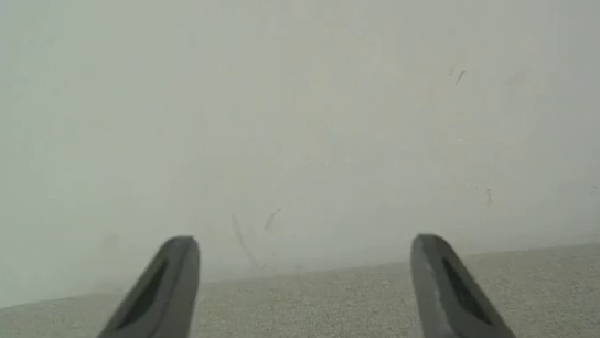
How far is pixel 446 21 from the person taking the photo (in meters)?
0.477

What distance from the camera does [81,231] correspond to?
1.921 feet

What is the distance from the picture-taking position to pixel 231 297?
1.407 feet

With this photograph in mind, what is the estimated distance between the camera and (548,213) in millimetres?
556

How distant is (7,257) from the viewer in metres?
0.603

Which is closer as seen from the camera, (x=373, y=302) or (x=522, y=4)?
(x=373, y=302)

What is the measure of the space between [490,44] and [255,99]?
0.729ft

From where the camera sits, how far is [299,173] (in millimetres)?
548

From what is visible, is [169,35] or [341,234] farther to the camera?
[341,234]

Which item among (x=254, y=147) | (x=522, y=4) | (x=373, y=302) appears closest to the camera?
(x=373, y=302)

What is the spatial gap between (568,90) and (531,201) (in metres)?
0.121

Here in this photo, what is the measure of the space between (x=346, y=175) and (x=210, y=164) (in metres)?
0.138

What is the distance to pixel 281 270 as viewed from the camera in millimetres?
601

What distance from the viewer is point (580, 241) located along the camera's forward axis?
56.7 centimetres

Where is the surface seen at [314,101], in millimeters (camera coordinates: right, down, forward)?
(14, -64, 514)

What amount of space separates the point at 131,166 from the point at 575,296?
1.359 feet

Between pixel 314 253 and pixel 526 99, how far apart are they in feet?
0.879

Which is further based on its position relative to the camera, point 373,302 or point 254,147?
point 254,147

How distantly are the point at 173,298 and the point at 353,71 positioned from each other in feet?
1.415

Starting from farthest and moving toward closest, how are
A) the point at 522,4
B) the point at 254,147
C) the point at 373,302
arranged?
the point at 254,147 → the point at 522,4 → the point at 373,302

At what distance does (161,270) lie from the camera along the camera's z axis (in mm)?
95

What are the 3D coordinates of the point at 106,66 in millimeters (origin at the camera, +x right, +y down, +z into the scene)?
(-178, -94, 508)

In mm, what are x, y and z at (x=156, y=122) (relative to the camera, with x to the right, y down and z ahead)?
(-138, -45, 530)
